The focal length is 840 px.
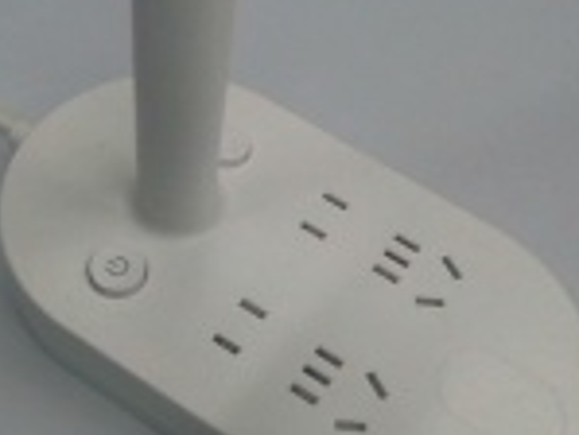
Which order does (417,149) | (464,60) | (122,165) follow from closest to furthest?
(122,165) < (417,149) < (464,60)

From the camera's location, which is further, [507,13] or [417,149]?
[507,13]

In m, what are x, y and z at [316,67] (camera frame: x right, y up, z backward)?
(0.010, 0.055, -0.320)

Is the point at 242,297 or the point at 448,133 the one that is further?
the point at 448,133

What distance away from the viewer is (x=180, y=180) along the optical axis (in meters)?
0.215

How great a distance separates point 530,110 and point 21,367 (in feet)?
0.671

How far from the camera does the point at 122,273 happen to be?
8.76 inches

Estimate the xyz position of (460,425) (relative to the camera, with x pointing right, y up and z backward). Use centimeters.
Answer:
(4.3, -5.3, -21.4)

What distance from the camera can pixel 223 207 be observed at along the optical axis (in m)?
0.241

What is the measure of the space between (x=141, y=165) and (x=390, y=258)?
7.4 centimetres

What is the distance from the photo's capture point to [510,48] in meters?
0.339

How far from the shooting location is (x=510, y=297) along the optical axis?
0.781ft

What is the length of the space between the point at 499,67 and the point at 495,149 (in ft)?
0.134

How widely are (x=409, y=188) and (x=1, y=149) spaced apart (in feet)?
0.443

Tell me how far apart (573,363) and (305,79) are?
144mm

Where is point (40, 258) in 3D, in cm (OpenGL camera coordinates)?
(-6.8, -1.1, -22.5)

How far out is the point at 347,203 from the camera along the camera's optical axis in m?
0.248

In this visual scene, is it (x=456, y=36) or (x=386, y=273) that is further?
(x=456, y=36)

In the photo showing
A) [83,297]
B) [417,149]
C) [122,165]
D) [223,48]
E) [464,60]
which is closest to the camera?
[223,48]

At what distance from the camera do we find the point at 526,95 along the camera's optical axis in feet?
1.070

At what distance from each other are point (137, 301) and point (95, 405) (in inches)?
1.47

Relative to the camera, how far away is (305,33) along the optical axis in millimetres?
329

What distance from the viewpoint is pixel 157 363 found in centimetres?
21.3
